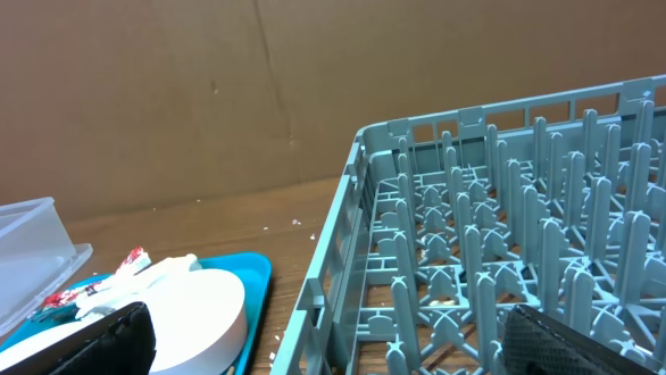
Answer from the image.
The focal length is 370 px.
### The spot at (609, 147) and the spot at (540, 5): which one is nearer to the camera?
The spot at (609, 147)

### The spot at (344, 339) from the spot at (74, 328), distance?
30.8 cm

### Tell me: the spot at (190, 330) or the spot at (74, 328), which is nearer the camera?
The spot at (190, 330)

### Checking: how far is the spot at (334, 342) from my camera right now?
26.7 cm

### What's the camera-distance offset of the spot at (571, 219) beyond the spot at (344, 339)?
8.6 cm

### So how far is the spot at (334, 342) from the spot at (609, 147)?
33.9 cm

